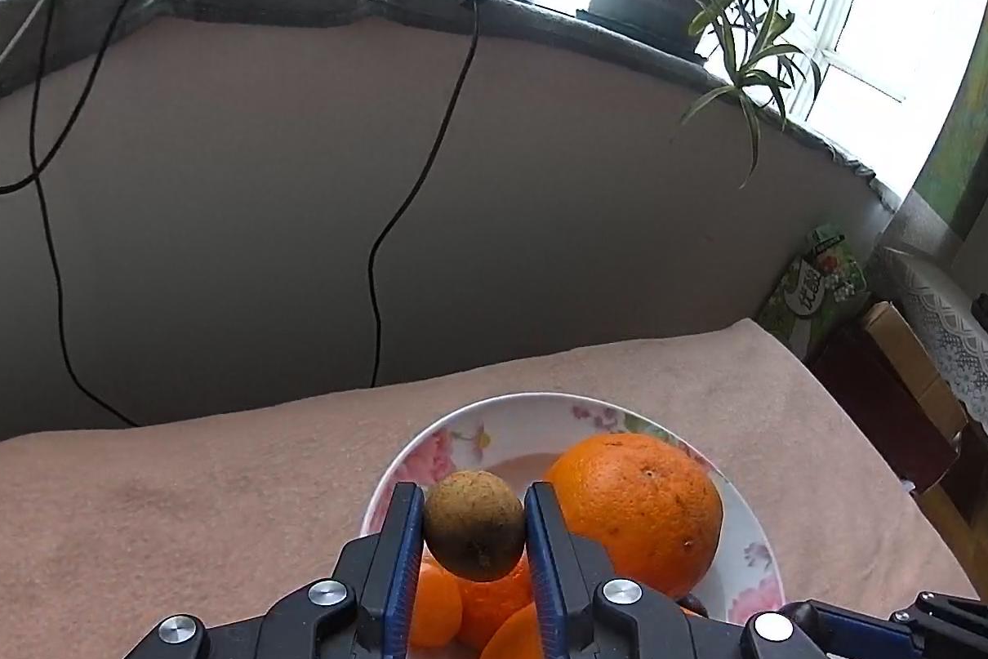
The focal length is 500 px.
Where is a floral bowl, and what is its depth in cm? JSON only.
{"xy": [514, 435], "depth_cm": 21.9}
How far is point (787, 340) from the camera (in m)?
0.725
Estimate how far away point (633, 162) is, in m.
0.410
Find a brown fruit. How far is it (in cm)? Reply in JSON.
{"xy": [473, 527], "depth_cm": 10.6}
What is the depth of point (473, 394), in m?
0.267
